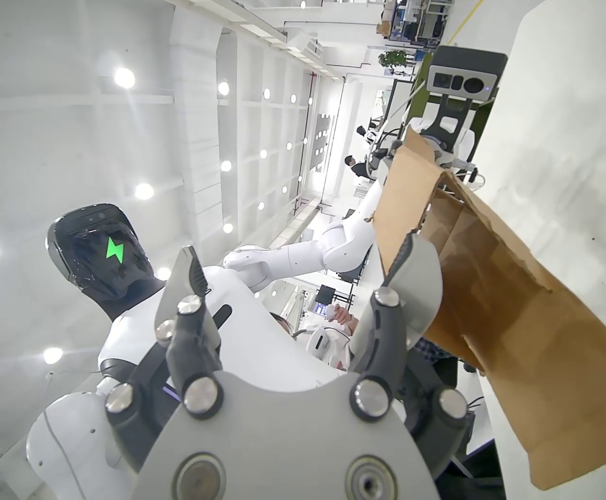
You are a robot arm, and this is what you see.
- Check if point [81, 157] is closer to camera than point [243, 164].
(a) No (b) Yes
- (b)
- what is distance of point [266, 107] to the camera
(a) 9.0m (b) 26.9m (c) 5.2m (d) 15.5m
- (c)
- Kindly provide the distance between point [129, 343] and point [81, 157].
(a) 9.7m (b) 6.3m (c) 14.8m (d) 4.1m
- (d)
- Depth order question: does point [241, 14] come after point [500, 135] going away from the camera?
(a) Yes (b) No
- (a)
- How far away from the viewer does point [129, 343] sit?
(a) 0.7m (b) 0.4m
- (b)
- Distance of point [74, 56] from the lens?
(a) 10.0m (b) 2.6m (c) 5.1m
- (b)
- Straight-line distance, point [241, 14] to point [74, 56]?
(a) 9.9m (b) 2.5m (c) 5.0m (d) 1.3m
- (b)
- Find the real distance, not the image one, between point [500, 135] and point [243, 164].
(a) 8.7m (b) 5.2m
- (b)
